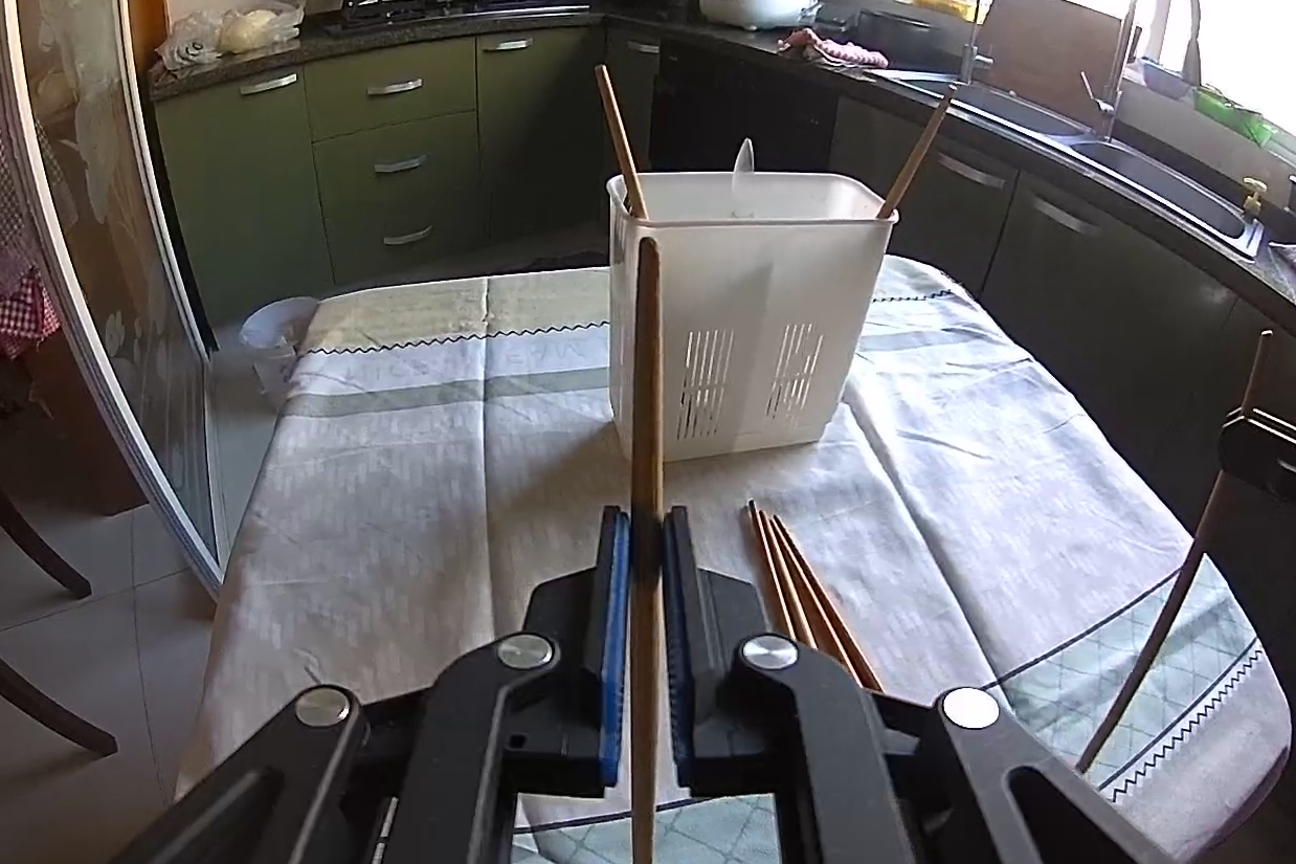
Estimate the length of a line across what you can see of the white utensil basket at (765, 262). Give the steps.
Actual span ≈ 16.2 cm
Edges: (751, 173), (753, 449)
Apparent span = sqrt((753 - 751)^2 + (449 - 173)^2) = 276 px
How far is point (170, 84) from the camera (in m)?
1.12
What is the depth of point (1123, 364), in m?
0.78
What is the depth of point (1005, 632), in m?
0.28
